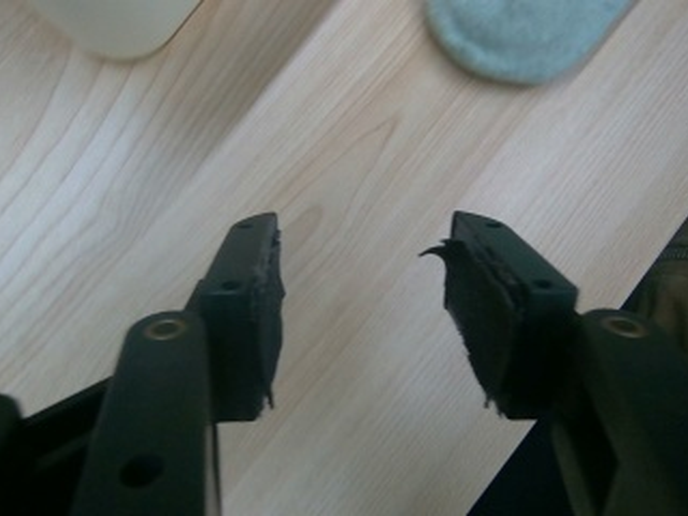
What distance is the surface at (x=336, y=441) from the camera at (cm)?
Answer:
18.9 centimeters
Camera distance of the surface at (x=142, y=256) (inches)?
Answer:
7.2 inches
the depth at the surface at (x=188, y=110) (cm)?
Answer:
18.5 centimeters
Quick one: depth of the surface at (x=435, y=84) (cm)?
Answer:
19.5 centimeters
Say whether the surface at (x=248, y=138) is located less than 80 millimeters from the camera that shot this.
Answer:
no
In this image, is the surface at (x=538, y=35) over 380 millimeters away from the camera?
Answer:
no
